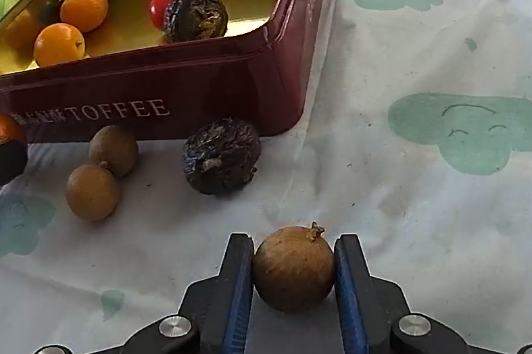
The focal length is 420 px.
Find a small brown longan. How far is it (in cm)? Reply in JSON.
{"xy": [293, 268], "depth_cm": 10.8}
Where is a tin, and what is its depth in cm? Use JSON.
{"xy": [288, 46], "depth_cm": 16.8}
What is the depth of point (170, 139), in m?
0.19
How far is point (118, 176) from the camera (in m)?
0.17
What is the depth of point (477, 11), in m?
0.21
